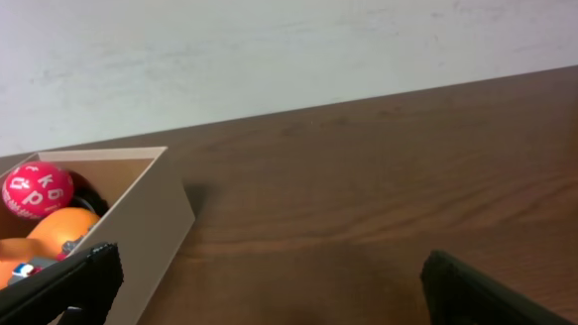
How much do the fingers need to go left or right to get in line with the red ball in metres? left by 0.245 metres
Is the gripper going to be short of the orange toy even after moving 0.4 metres in the direction it points? (yes/no) no
Which way is the orange toy, left or right of the gripper jaws? left
After a 0.1 metres push forward along its pointing axis, is the end effector still shy of the red ball? (yes/no) yes
